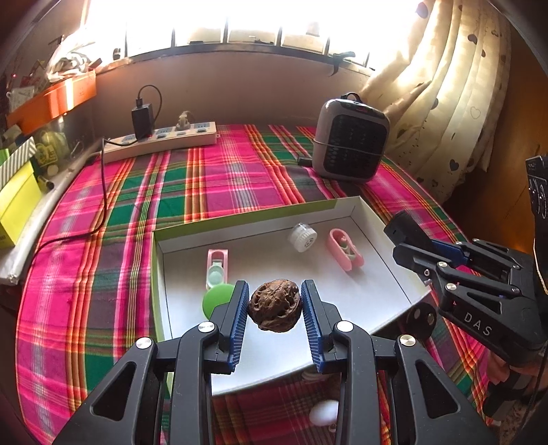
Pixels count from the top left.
Question: Adding atmospheric haze in post, where far objects fade toward gray, which of the white round cap at [301, 236] or the brown walnut at [275, 305] would keep more of its original color?
Answer: the brown walnut

Question: If someone viewed this photo upside down, would the white round cap at [301, 236] look higher than the brown walnut at [275, 305] to them?
Answer: no

